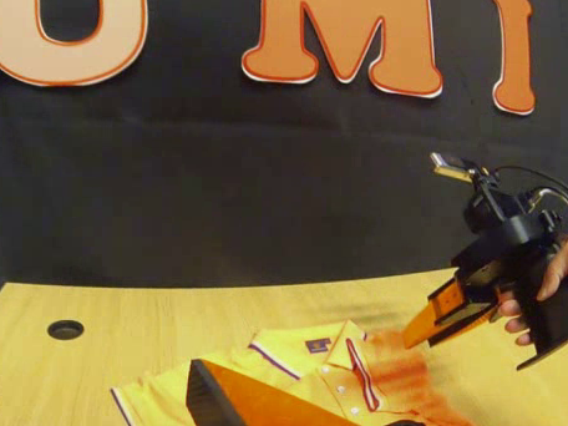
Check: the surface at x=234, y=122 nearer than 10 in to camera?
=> no
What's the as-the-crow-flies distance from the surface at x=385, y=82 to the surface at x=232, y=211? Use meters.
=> about 0.375 m
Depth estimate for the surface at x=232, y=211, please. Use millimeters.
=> about 680 mm
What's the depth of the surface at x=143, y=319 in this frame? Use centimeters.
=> about 58.1 cm
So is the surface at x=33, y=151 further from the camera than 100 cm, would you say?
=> no
